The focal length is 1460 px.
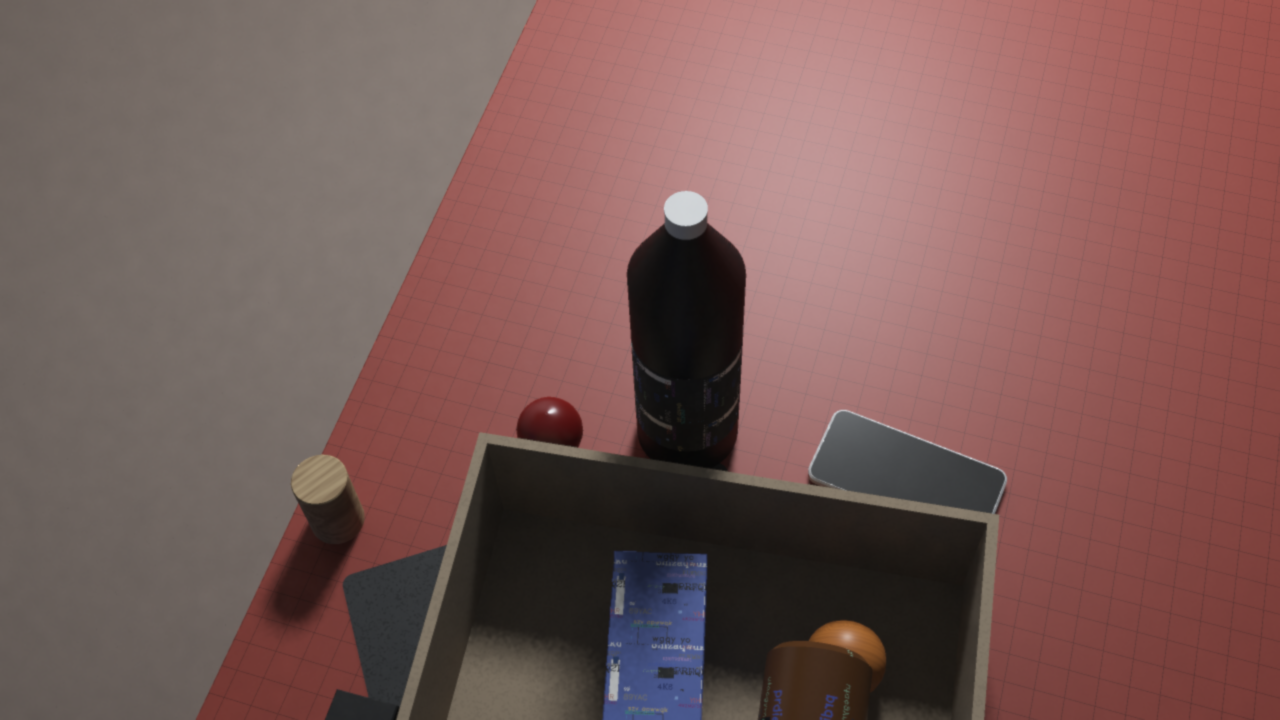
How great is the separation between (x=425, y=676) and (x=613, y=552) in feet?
0.715

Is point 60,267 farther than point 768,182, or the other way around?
point 60,267

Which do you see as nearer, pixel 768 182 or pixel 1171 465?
pixel 1171 465

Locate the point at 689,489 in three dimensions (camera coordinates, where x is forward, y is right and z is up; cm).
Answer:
(113.5, 3.8, -10.0)

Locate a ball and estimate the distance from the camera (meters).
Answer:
[550, 422], 1.217 meters

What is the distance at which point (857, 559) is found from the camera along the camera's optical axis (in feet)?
3.881

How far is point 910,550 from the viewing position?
115.0 cm

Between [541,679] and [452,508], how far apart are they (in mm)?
172

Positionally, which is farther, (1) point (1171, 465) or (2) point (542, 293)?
(2) point (542, 293)

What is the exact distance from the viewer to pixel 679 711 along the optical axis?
1040mm

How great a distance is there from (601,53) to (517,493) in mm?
528

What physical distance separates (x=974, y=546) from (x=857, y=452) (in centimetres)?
15.7

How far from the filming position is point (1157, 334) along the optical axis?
4.296 ft

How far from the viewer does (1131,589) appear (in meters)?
1.183

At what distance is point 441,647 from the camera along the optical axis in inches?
42.78

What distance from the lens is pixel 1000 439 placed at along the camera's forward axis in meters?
1.259

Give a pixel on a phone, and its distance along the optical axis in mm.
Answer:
[901, 466], 1239 mm

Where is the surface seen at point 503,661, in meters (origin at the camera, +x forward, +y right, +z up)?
(1.164, -0.108, -0.240)

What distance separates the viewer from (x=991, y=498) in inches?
48.04
